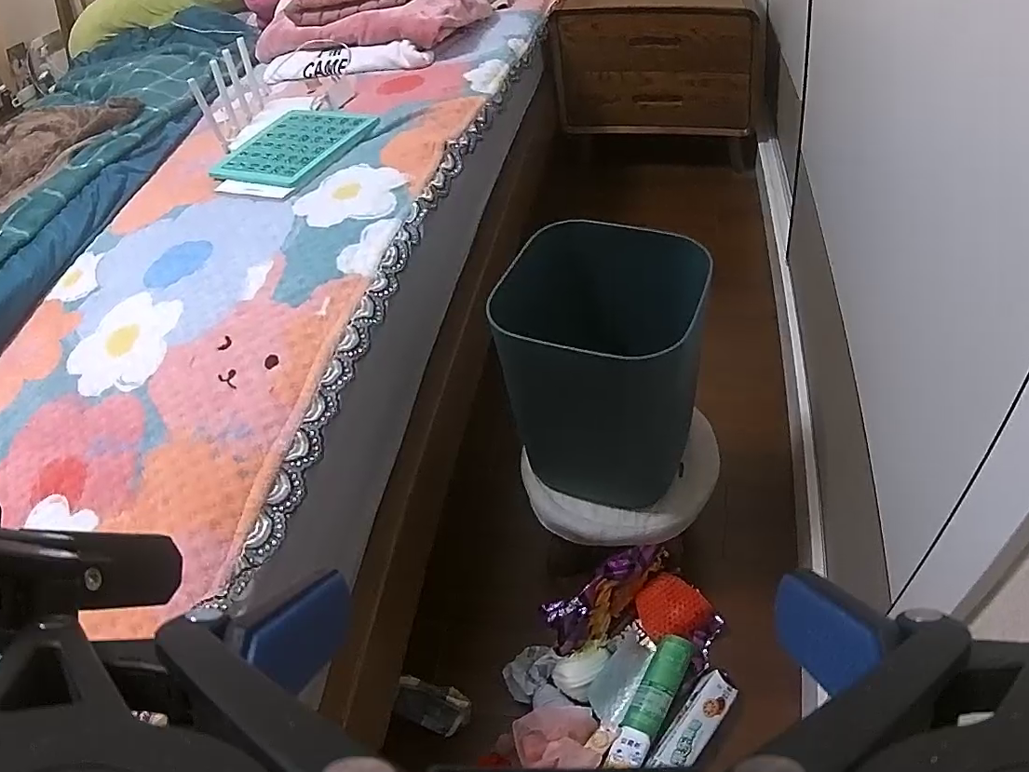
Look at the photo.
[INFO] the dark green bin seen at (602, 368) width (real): 21.1 centimetres
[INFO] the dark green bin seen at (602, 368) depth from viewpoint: 66.8 centimetres
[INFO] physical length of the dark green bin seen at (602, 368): 33.9 centimetres
